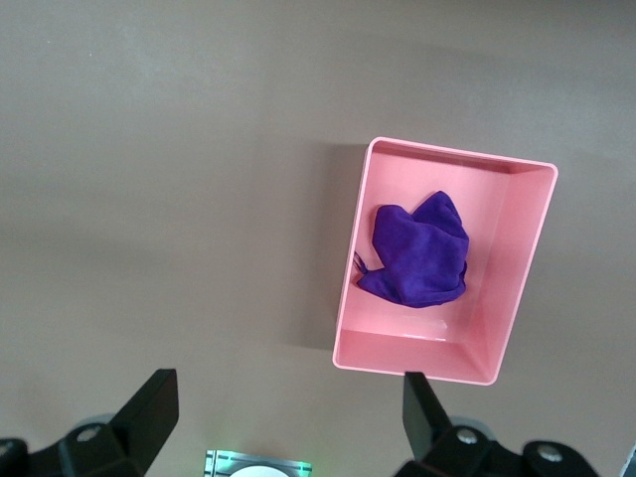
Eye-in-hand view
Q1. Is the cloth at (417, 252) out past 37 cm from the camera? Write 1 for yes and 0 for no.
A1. 1

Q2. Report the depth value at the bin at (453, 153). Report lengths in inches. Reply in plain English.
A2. The depth of the bin at (453, 153) is 19.7 in.

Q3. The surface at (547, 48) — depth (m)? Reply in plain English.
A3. Looking through the camera, the surface at (547, 48) is about 0.530 m away.

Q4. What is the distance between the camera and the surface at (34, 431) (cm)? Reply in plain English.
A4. From the viewpoint of this photo, the surface at (34, 431) is 69.0 cm away.

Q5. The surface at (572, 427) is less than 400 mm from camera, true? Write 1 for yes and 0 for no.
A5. 0

